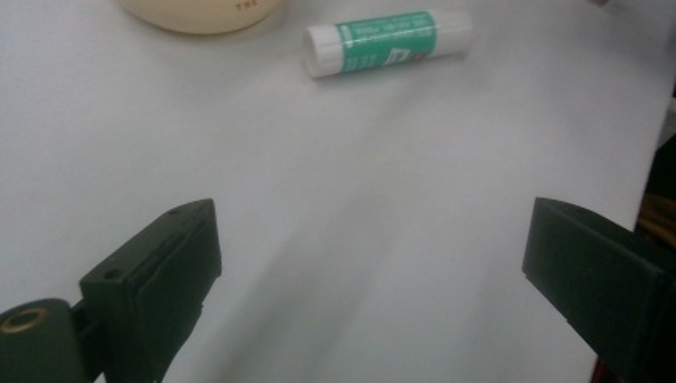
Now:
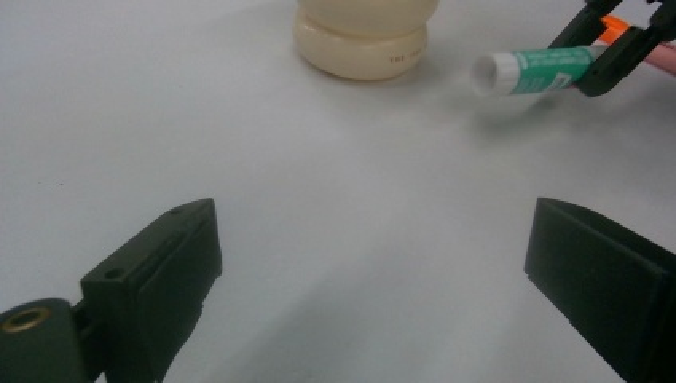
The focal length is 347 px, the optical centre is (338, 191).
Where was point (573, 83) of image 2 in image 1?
moved
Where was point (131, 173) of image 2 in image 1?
out of view
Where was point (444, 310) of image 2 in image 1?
[307, 345]
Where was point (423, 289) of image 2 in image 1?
[283, 324]
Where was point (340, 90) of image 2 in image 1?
[180, 51]
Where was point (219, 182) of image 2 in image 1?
[4, 225]
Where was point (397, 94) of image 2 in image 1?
[257, 50]
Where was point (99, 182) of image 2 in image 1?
out of view
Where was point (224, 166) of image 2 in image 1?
[10, 199]
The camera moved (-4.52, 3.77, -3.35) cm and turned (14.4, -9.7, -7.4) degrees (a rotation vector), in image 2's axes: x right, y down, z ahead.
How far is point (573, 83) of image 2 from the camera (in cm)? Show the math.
Match in image 1: it moved, so can't triangulate
Depth ~ 21.5 cm
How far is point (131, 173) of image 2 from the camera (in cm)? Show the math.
Match in image 1: out of view, so can't triangulate
Depth ~ 17.8 cm
